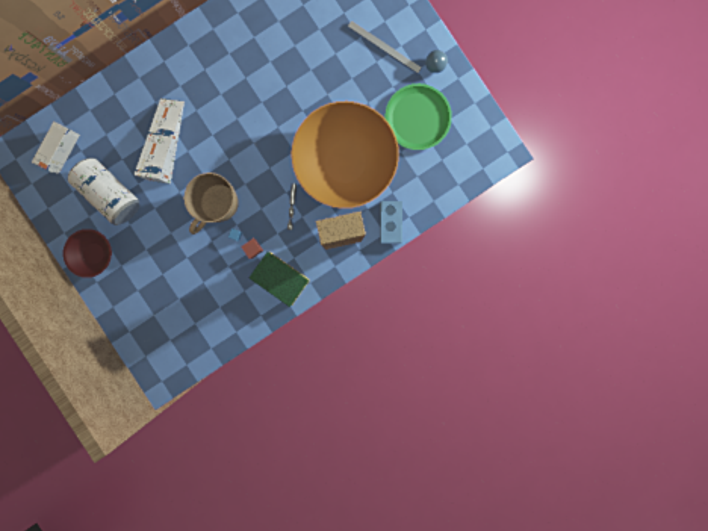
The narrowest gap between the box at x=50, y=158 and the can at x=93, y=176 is 1.8 inches.
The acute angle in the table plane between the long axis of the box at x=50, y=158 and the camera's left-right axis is 62°.
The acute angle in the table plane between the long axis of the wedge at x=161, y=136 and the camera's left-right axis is 81°.
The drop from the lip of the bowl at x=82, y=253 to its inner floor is 0.9 inches.
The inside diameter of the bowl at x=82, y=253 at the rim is 3.3 inches.
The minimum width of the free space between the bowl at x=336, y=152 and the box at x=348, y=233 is 0.9 inches.
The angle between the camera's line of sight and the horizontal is 89°.
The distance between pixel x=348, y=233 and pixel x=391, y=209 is 8.6 inches.
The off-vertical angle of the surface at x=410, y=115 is 90°.
